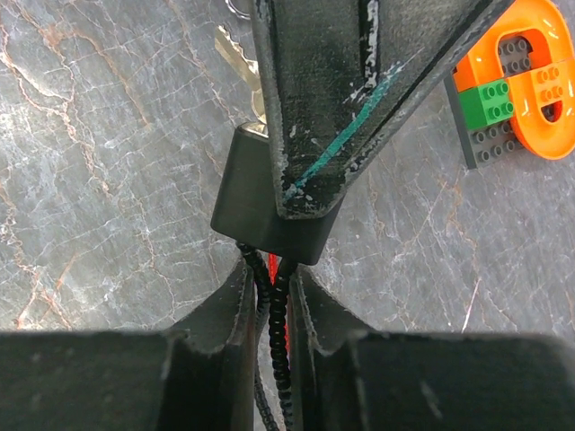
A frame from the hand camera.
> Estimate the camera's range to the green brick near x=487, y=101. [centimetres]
30 centimetres
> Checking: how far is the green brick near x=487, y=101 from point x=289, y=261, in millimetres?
263 millimetres
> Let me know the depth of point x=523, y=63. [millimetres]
345 millimetres
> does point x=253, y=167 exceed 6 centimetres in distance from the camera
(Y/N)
Y
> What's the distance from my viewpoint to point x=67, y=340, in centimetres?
3 centimetres
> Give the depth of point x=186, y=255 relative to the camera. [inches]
9 inches
